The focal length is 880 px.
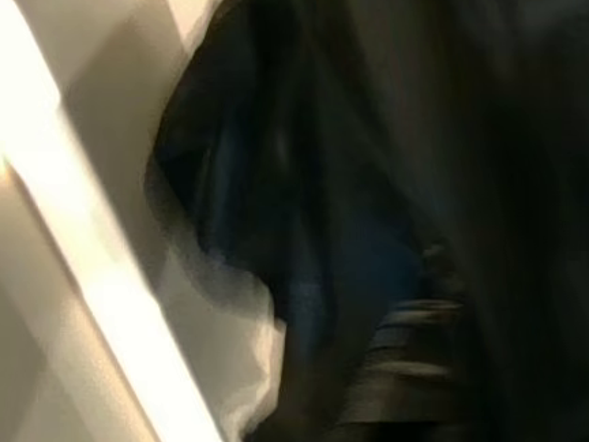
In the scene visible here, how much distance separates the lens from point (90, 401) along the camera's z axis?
0.161 meters

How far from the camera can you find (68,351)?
157 millimetres

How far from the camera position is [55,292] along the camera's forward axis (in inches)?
6.16

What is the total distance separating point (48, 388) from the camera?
0.497 ft
